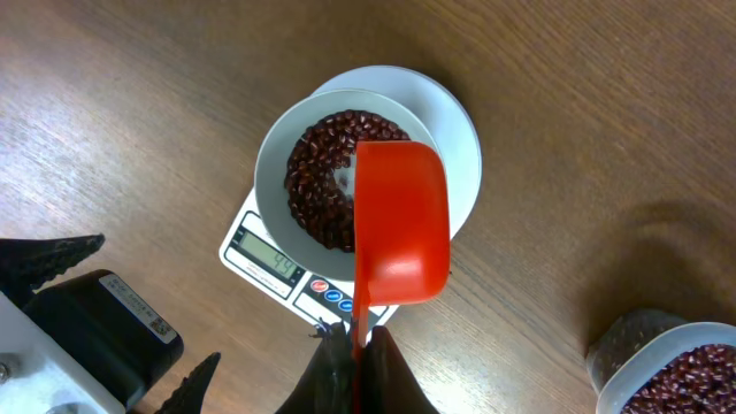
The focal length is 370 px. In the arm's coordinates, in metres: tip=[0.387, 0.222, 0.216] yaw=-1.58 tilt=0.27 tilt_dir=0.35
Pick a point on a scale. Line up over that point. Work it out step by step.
Scale: pixel (315, 297)
Where the gripper would land: (392, 201)
Offset right in the picture ≈ -0.064 m
Offset up in the picture ≈ -0.083 m
Picture right, in the arm's axes = (cos(yaw), sin(yaw)) = (cos(-1.58), sin(-1.58)) = (-0.009, -1.000)
Picture up, in the arm's axes = (-sin(yaw), cos(yaw)) = (1.000, -0.009)
Move = offset right · picture right + offset up · picture up = -0.064 · (-0.009, -1.000) + (-0.083) · (1.000, -0.009) = (-0.082, 0.065) m
Target = tip + move = (0.387, 0.222) + (-0.082, 0.065) = (0.305, 0.287) m
Distance to move = √((-0.082)² + 0.065²) = 0.105 m
Already lined up (within 0.02 m)? 0.105 ≥ 0.02, so no
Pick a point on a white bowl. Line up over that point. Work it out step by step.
White bowl: pixel (330, 263)
Where the gripper would land: (392, 201)
Offset right in the picture ≈ -0.040 m
Offset up in the picture ≈ -0.032 m
Picture right, in the arm's axes = (cos(yaw), sin(yaw)) = (cos(-1.58), sin(-1.58)) = (-0.009, -1.000)
Picture up, in the arm's axes = (-sin(yaw), cos(yaw)) = (1.000, -0.009)
Move = offset right · picture right + offset up · picture up = -0.040 · (-0.009, -1.000) + (-0.032) · (1.000, -0.009) = (-0.032, 0.040) m
Target = tip + move = (0.387, 0.222) + (-0.032, 0.040) = (0.355, 0.262) m
Distance to move = √((-0.032)² + 0.040²) = 0.051 m
Already lined up (within 0.02 m)? 0.051 ≥ 0.02, so no
